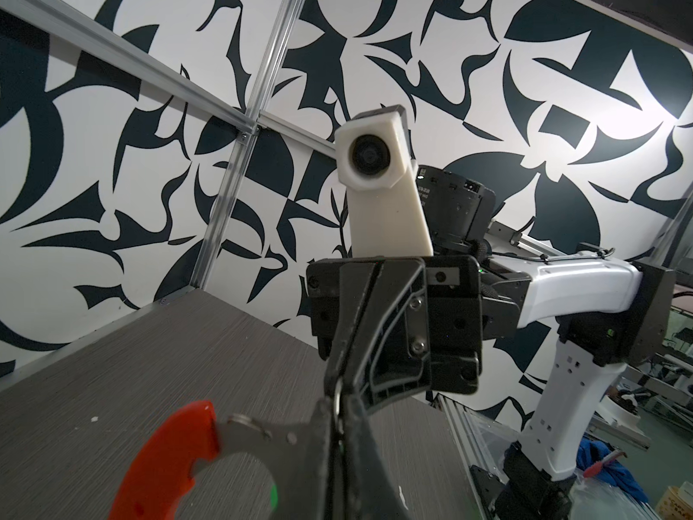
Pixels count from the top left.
the curved red segment lateral side: Left
gripper line to the curved red segment, vertical (wrist cam): 2.3 cm down
